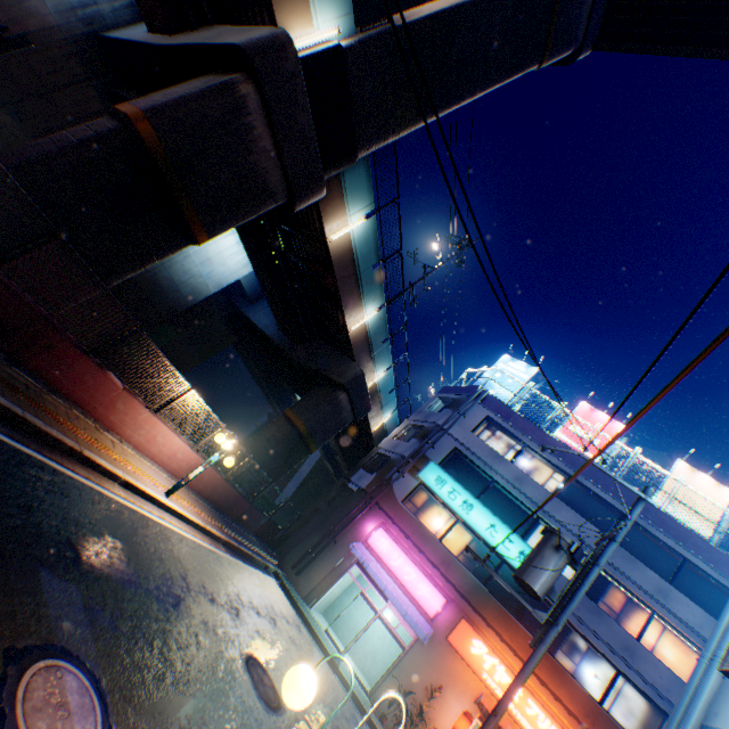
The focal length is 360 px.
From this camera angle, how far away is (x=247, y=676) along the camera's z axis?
24.9ft

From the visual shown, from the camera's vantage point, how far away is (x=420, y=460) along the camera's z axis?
2133 cm

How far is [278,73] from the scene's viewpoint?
30.3ft

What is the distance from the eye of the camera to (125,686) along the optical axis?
450 centimetres

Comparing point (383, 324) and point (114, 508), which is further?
point (383, 324)

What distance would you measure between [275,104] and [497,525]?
64.8ft

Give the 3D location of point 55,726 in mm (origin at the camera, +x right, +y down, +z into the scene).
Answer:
(-2900, 3391, 3418)

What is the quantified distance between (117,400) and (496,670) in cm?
1783

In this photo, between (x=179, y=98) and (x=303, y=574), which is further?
(x=303, y=574)

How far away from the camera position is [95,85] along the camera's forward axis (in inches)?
551

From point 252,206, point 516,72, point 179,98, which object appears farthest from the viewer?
point 516,72

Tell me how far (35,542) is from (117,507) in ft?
9.82

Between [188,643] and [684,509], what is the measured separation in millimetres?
22543

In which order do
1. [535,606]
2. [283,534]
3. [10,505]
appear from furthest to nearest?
[283,534] → [535,606] → [10,505]

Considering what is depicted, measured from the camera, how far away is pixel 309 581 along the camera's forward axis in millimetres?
18156

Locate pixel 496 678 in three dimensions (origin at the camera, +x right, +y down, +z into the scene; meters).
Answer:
(5.47, 13.04, 15.15)

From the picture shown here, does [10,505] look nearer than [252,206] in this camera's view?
Yes

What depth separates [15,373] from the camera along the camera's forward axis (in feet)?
23.5

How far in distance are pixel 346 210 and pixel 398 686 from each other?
62.9 ft

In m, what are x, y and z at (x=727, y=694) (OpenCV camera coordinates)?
(6.61, 6.01, 6.64)

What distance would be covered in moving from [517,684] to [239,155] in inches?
562

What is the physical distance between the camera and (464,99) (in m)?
14.1

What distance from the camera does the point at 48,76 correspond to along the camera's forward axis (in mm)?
13094
